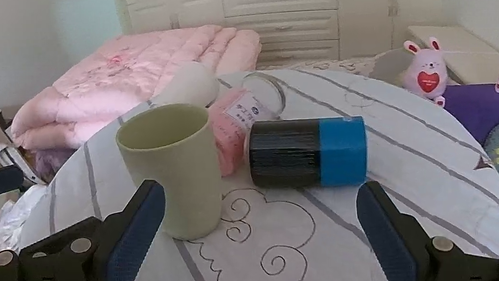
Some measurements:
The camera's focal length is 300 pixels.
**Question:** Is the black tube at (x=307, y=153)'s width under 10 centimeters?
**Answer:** Yes

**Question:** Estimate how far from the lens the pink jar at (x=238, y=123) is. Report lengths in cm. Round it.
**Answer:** 30 centimeters

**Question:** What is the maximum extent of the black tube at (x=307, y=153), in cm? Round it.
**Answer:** 10 centimeters

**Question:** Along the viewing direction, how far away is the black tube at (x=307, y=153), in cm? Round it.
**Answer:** 25 centimeters

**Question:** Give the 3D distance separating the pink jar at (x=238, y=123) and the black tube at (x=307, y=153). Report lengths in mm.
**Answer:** 83 millimeters

